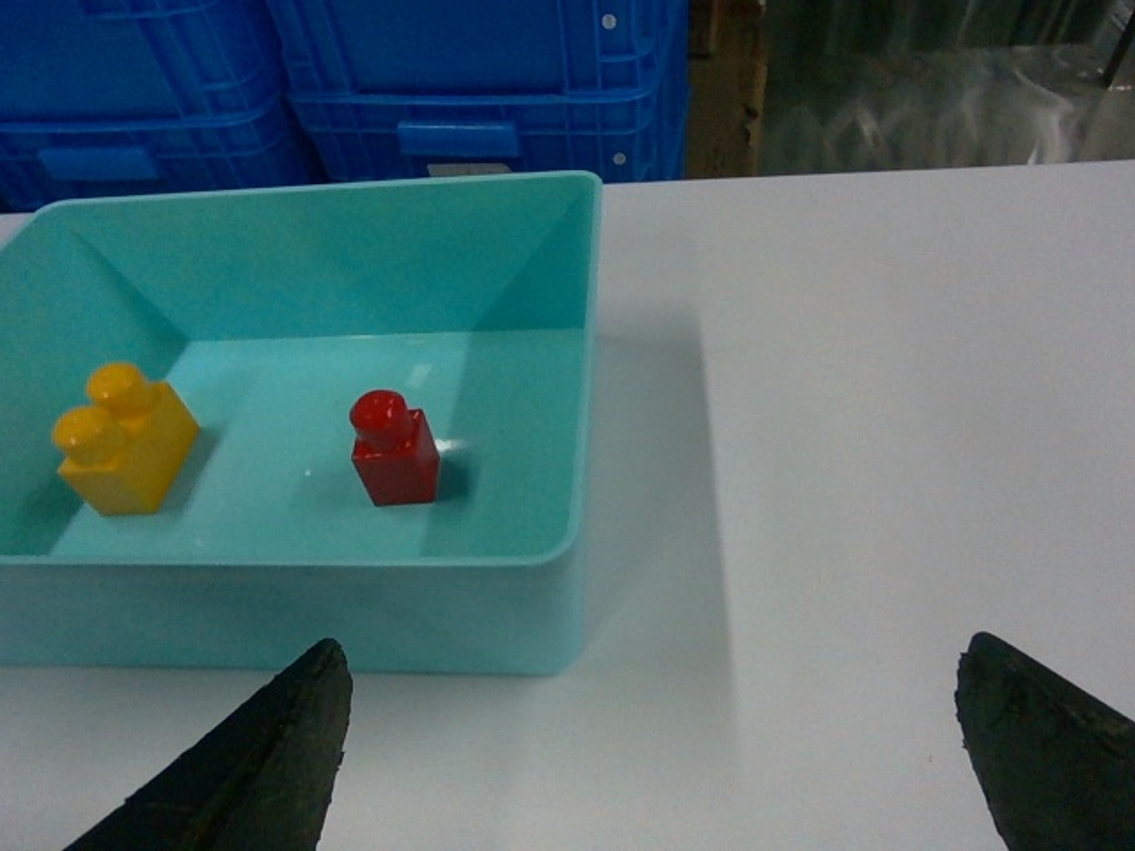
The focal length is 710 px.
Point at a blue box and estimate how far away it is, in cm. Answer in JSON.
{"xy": [451, 302], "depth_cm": 41.9}
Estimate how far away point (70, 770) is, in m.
0.28
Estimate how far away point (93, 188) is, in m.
0.65
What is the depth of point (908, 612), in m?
0.30
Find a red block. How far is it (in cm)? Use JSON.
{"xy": [396, 460], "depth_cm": 33.1}
